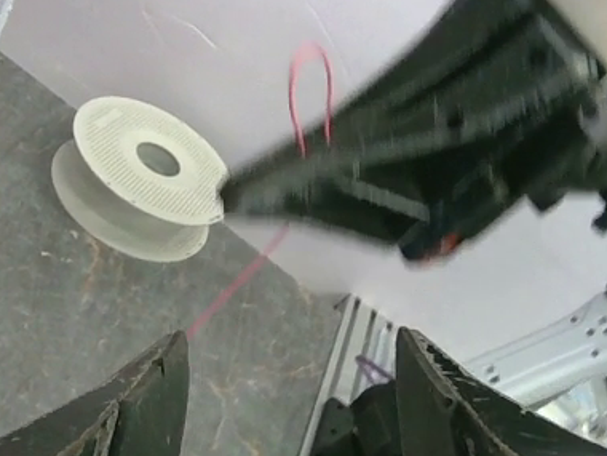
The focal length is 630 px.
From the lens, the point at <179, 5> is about 75.7 cm away.
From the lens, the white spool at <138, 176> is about 67.3 cm away.
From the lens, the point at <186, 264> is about 72.5 cm away.
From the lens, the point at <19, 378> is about 50.5 cm away.
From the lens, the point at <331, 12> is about 72.5 cm away.
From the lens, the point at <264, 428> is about 62.9 cm away.
